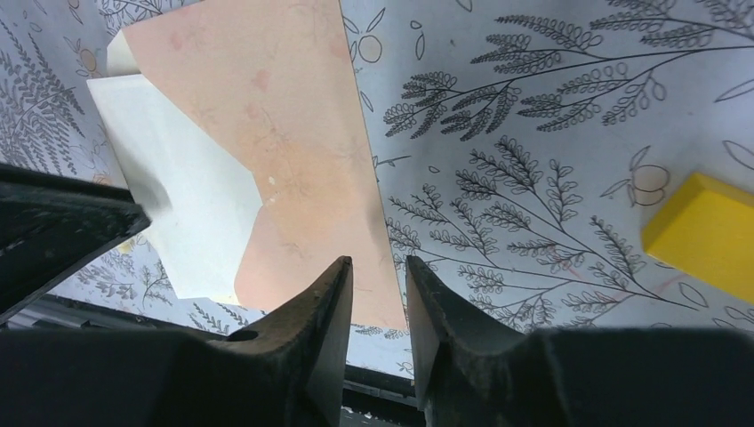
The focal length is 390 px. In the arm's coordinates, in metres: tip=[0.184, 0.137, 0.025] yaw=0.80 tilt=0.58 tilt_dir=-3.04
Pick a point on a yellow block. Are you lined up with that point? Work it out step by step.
Yellow block: pixel (697, 235)
Going straight down, the gripper lands at: (402, 236)
Error right in the picture ≈ 0.094 m
Error up in the picture ≈ 0.033 m
Picture right, in the arm's axes = (cos(yaw), sin(yaw)) = (cos(0.80), sin(0.80)) = (0.697, 0.717)
Picture up, in the arm's axes = (-sin(yaw), cos(yaw)) = (-0.717, 0.697)
Move = error right × picture right + error up × picture up = 0.094 × (0.697, 0.717) + 0.033 × (-0.717, 0.697) = (0.042, 0.090) m
New position = tip + move = (0.184, 0.137) + (0.042, 0.090) = (0.226, 0.227) m
Length of the move = √(0.042² + 0.090²) = 0.099 m
Lined up (within 0.02 m)? 0.099 ≥ 0.02, so no
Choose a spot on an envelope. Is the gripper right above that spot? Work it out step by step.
Envelope: pixel (244, 61)
Going straight down, the gripper lands at: (402, 236)
Error right in the picture ≈ -0.070 m
Error up in the picture ≈ 0.068 m
Picture right, in the arm's axes = (cos(yaw), sin(yaw)) = (cos(0.80), sin(0.80)) = (0.697, 0.717)
Picture up, in the arm's axes = (-sin(yaw), cos(yaw)) = (-0.717, 0.697)
Move = error right × picture right + error up × picture up = -0.070 × (0.697, 0.717) + 0.068 × (-0.717, 0.697) = (-0.098, -0.003) m
New position = tip + move = (0.184, 0.137) + (-0.098, -0.003) = (0.086, 0.134) m
Length of the move = √((-0.098)² + (-0.003)²) = 0.098 m
Lined up (within 0.02 m)? 0.098 ≥ 0.02, so no
